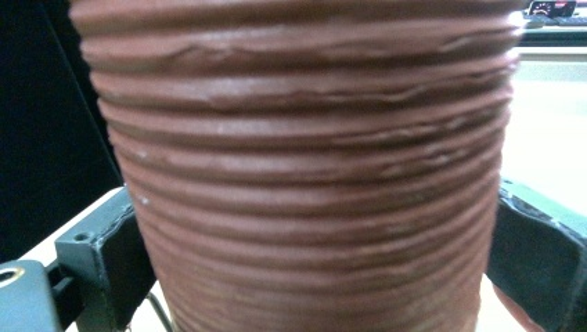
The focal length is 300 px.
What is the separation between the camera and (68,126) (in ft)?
3.482

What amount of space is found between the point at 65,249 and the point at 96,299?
1.4cm

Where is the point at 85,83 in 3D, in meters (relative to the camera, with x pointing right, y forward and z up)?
(-0.761, 1.096, 0.301)

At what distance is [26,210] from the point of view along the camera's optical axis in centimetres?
97.3

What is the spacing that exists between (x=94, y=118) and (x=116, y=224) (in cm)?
130.5

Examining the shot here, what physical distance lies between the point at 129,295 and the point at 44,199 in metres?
1.246

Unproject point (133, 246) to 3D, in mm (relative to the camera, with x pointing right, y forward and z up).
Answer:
(-39, 73, -20)

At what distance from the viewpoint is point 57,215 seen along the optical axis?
1.068 metres

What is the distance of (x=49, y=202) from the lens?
103.4 centimetres

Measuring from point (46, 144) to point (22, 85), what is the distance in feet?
0.640

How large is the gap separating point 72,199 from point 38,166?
0.586ft

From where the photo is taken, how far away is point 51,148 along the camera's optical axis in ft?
3.340

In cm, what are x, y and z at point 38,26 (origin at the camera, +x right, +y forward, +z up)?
(-79.7, 93.7, 43.5)

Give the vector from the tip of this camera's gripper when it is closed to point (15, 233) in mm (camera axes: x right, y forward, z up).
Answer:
(-892, 842, -209)

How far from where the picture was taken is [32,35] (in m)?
0.927

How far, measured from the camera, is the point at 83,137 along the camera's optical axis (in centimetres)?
112.0

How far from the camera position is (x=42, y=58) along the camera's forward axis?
96.0 centimetres

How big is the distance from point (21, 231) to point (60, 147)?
11.65 inches

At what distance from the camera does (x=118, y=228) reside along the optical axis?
69 mm
